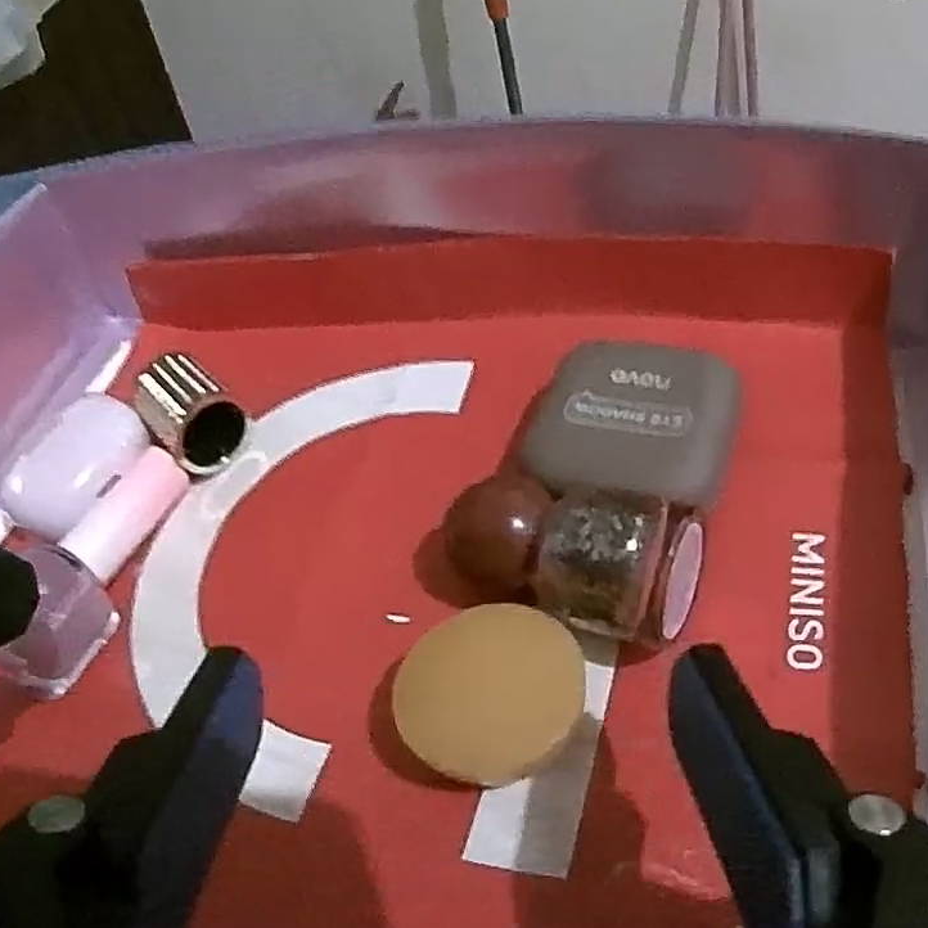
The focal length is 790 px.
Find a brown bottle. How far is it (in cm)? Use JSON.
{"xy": [606, 561], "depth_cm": 15.4}
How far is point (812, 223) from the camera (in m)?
0.19
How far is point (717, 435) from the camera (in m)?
0.17
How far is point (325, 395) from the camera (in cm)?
23.7
